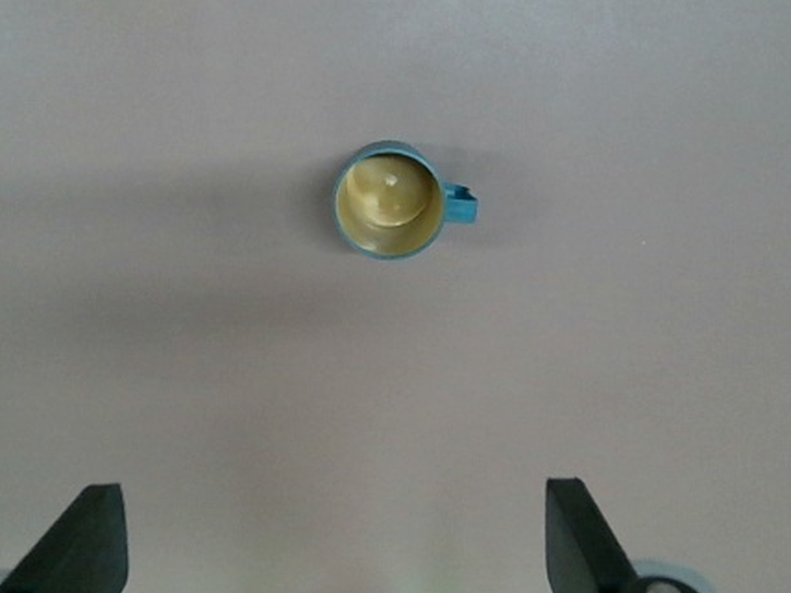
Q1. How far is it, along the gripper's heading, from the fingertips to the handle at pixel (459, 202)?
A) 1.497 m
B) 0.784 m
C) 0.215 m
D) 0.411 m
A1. D)

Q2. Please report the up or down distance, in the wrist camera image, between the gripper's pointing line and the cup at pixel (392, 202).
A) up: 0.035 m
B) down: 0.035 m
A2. A)

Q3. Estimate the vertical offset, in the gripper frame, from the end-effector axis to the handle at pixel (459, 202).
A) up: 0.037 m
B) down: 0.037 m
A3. A)

